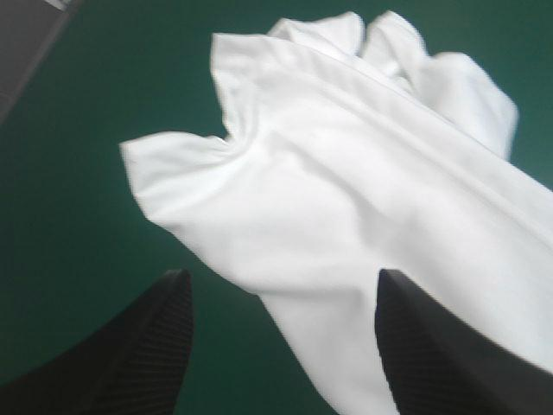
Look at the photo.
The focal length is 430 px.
Operator: Find out if the T-shirt at (346,189) is farther than 0.2 metres from the camera
Robot: Yes.
Operator: Could you check if the spot at (284,202) is closer to the camera than 0.4 metres?
Robot: Yes.
Operator: From where this photo was taken, how far away is the spot at (300,210)? Answer in a sentence.
Robot: It's 0.284 metres away.
Operator: What is the distance between the spot at (287,161) and the T-shirt at (346,189), measured point to point? Answer in a sentence.
Robot: That's roughly 0.051 metres.
Operator: The spot at (300,210) is how far from the spot at (366,296)? Tell me briefly.
Robot: ~0.070 metres
Operator: What is the distance between the spot at (351,372) and the spot at (375,156), measured point to point? Tell me briefly.
Robot: Around 0.128 metres, point to point.
Operator: Are the camera and the spot at (287,161) less than 0.6 metres apart?
Robot: Yes.
